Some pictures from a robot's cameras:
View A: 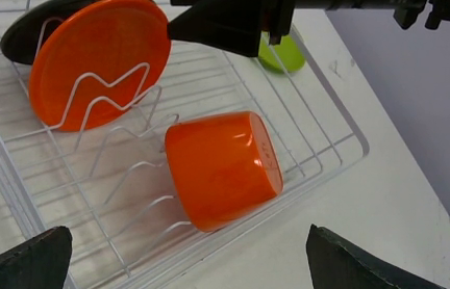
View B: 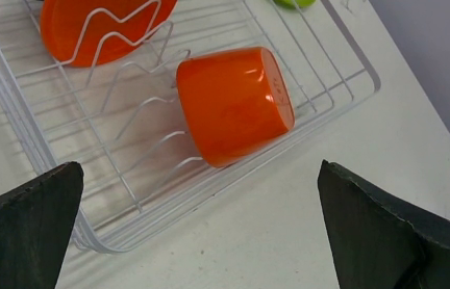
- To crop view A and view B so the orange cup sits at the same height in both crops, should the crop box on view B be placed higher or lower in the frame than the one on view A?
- Higher.
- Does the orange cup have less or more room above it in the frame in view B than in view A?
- Less.
